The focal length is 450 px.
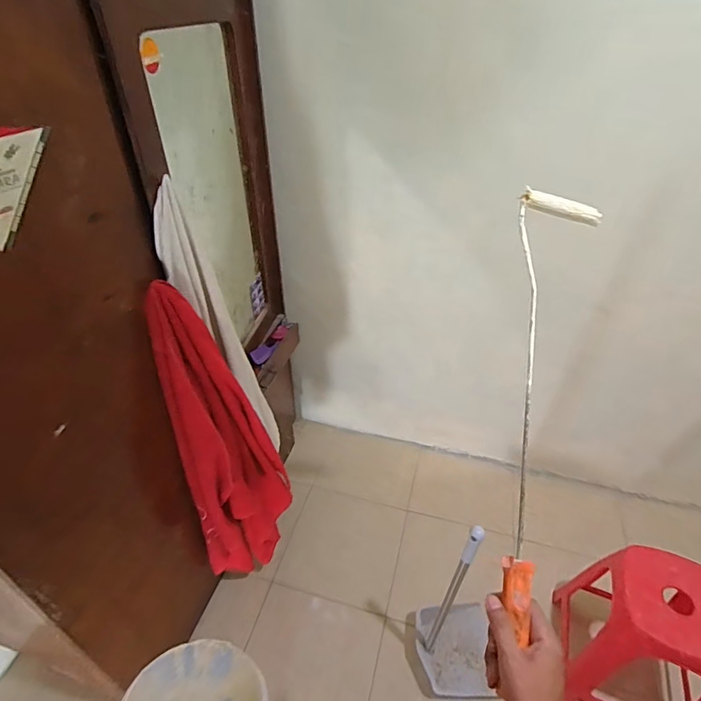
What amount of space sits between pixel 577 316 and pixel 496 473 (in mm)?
726

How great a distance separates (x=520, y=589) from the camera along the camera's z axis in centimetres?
48.0

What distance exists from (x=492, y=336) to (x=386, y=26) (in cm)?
98.6

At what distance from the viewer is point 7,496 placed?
71.1 cm

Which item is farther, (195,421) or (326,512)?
(326,512)

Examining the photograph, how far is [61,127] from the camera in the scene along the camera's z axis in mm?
674

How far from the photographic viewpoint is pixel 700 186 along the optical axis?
122.6cm

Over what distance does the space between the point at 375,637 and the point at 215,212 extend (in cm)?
137.3

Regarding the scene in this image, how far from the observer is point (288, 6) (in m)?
1.11

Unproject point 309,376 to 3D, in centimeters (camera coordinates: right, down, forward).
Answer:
(-18.1, 11.4, 196.2)

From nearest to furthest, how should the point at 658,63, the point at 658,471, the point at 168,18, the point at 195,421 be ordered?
the point at 168,18 < the point at 195,421 < the point at 658,63 < the point at 658,471

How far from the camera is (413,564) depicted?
1594 millimetres

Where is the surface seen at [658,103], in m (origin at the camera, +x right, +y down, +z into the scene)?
(0.795, -0.638, 1.151)

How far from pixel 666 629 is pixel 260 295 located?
1369 millimetres

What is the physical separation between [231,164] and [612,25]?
1.01 m

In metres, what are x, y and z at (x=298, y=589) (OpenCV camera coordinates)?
(-0.183, 0.845, 1.577)

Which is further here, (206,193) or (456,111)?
(456,111)

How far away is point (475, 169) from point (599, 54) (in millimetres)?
395

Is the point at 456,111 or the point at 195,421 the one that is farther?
the point at 456,111

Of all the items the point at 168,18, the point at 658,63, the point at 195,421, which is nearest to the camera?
the point at 168,18

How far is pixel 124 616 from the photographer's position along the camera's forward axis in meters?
1.04

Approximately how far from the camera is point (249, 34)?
1081 mm

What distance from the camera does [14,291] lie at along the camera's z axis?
0.64m
